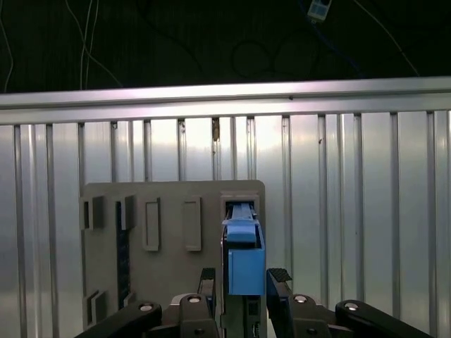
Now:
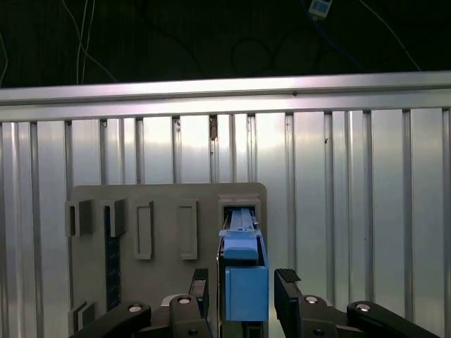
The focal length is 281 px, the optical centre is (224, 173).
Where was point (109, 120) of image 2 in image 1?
[119, 122]
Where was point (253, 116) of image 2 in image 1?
[252, 119]
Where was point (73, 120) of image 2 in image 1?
[86, 122]
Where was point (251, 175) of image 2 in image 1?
[250, 173]
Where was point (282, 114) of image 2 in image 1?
[279, 117]
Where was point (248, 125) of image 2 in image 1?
[248, 127]
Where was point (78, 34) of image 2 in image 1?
[82, 36]
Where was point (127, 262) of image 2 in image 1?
[136, 253]
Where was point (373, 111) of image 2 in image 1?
[363, 114]
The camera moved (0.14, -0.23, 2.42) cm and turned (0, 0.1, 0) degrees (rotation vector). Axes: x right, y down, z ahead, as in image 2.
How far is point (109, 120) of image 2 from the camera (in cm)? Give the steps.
In image 1: (119, 122)
Lens distortion: small
Corrected for the turn = (119, 122) rotated by (0, -0.1, 0) degrees = (118, 122)
Parallax in x = 118 − 109 = 9 px, too small to triangulate
Estimated depth ≈ 30.1 cm
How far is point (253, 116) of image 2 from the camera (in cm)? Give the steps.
In image 1: (252, 119)
Lens distortion: small
Corrected for the turn = (252, 119) rotated by (0, -0.1, 0) degrees = (252, 119)
Parallax in y = 119 − 116 = 3 px, too small to triangulate
Estimated depth ≈ 29.6 cm
